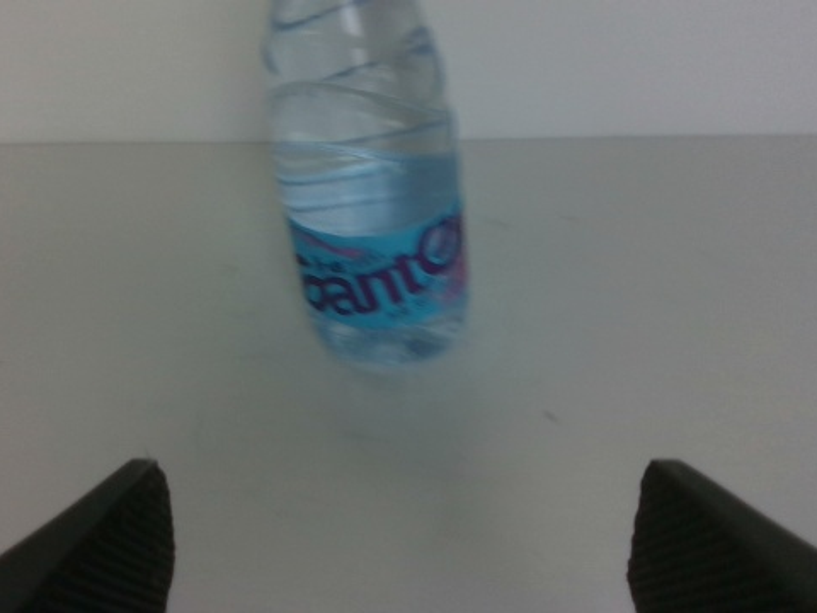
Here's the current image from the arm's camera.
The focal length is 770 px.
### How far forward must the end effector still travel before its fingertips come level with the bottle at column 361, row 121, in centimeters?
15.9

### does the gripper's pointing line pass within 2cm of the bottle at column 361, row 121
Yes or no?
no

